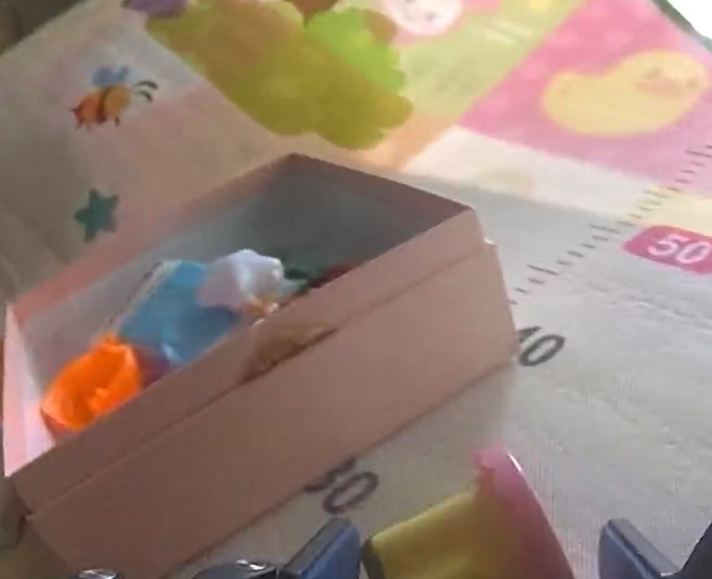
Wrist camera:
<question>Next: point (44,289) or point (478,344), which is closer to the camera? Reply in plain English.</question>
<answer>Weighing point (44,289) against point (478,344) for camera distance, the nearer is point (478,344).</answer>
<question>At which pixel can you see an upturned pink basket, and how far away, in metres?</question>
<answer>I can't see the upturned pink basket here.</answer>
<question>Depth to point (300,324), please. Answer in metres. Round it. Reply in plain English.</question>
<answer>The distance from the camera to point (300,324) is 0.24m.</answer>
